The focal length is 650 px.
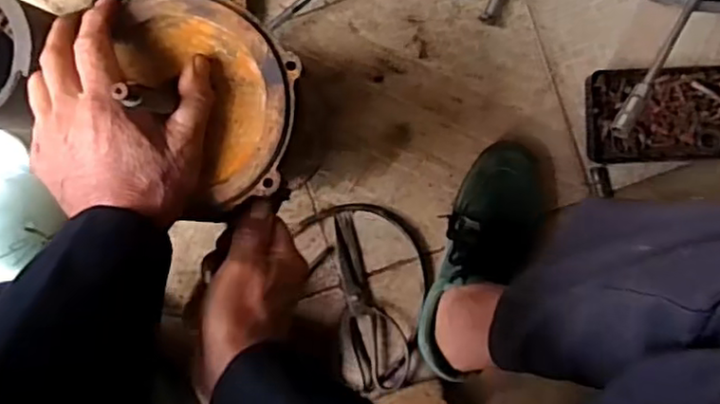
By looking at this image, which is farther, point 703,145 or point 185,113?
point 703,145

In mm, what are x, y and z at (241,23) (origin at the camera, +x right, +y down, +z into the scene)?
(-80, -121, 435)

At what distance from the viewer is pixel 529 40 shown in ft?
2.40

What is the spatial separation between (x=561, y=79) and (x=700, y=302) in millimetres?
417

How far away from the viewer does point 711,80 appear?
706mm

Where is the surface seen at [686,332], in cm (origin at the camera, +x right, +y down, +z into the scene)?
(19.3, 7.7, 37.8)

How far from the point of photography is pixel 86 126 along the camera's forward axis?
406 mm

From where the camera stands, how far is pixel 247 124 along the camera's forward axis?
17.34 inches

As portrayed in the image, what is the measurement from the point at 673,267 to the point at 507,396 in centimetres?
39.8

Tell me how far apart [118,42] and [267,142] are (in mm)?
125

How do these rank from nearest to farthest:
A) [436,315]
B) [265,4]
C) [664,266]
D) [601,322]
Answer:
1. [664,266]
2. [601,322]
3. [436,315]
4. [265,4]

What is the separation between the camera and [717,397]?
13.42 inches

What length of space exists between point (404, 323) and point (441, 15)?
36.1 centimetres

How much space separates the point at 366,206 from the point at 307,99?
0.17m

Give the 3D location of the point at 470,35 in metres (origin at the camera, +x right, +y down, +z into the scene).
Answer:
(0.129, -0.193, 0.736)

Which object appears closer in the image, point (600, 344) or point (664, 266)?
point (664, 266)

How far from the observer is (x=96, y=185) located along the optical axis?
1.351 feet

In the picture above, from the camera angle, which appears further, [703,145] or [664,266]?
[703,145]

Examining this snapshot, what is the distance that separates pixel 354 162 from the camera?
75.6cm

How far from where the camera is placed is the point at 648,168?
2.440 feet

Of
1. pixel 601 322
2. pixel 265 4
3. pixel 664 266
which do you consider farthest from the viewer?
pixel 265 4

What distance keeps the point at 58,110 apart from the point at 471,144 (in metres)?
0.45

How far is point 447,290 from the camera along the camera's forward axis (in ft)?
2.16
